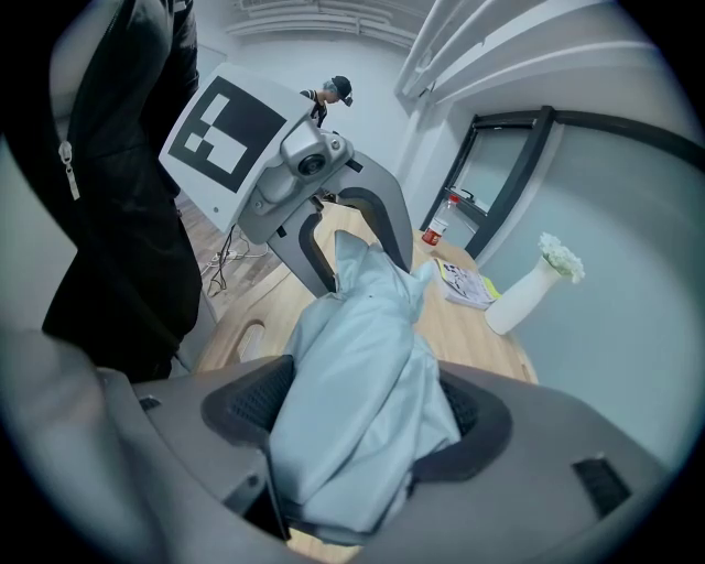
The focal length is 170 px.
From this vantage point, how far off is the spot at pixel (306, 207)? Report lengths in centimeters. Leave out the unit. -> 11.9
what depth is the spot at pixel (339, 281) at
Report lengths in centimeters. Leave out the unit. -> 11.6
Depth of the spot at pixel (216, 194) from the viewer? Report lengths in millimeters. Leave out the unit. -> 78
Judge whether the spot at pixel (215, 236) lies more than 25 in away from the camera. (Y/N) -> Y
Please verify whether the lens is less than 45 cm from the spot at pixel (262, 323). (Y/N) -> Y
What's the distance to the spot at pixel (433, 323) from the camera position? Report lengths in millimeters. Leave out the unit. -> 325
